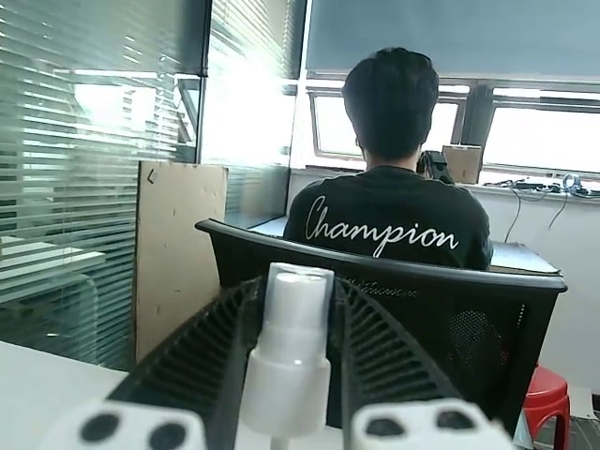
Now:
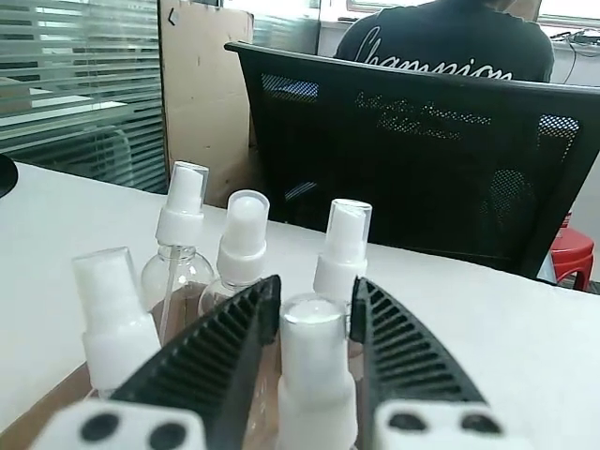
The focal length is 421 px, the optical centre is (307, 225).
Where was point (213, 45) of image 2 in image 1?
[188, 196]
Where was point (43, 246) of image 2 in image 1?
out of view
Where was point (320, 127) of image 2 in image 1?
hidden
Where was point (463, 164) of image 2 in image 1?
[421, 336]
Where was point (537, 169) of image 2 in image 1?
[490, 342]
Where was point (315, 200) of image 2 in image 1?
hidden
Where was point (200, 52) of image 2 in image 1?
[176, 203]
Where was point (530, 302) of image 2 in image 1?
out of view
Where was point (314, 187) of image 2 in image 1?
hidden
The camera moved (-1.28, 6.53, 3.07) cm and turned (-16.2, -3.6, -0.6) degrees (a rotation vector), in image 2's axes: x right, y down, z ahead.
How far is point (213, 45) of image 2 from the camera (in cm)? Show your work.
Match in image 1: (188, 196)
Lens distortion: small
Corrected for the turn = (188, 196) rotated by (16.2, 3.6, 0.6) degrees = (211, 71)
Parallax in y = 71 - 45 = 26 px
Pixels from centre = 71 - 225 = -154 px
Depth = (focal length * move down - pixels from centre * move ahead) / parallax = (421 * 6.53 - (-154) * 3.07) / 26 = (2749.13 - (-472.78)) / 26 = 3221.91 / 26 = 123.9 cm
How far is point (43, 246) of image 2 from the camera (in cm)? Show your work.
Match in image 1: out of view, so can't triangulate
Estimated depth ≈ 41.7 cm
